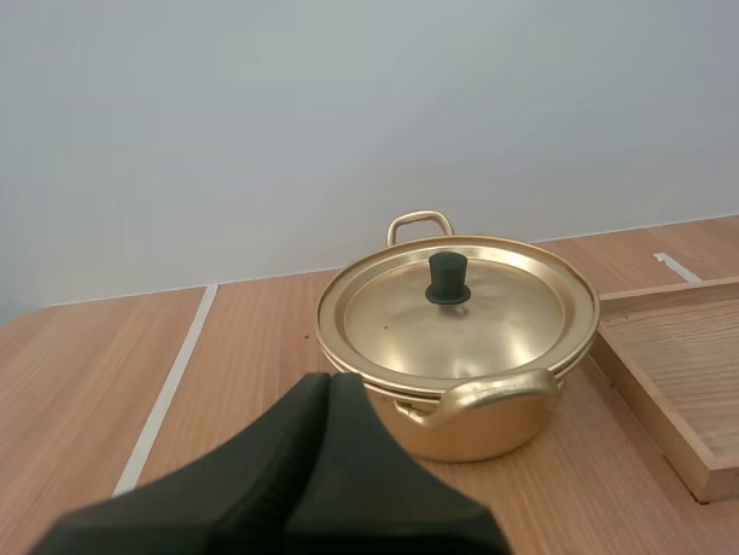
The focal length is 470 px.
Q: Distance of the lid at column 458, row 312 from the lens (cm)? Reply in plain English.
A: In this image, the depth of the lid at column 458, row 312 is roughly 26.8 cm.
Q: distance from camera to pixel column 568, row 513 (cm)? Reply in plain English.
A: From the viewpoint of this photo, pixel column 568, row 513 is 23.5 cm away.
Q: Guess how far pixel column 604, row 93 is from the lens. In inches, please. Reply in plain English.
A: The camera is separated from pixel column 604, row 93 by 16.9 in.
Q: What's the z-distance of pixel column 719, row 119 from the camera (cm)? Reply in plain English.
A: The camera is separated from pixel column 719, row 119 by 44.7 cm.
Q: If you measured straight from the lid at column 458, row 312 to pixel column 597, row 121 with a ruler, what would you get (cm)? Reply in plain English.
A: Between the lid at column 458, row 312 and pixel column 597, row 121, the distance is 29.6 cm.
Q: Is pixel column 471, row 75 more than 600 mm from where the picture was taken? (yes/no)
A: no
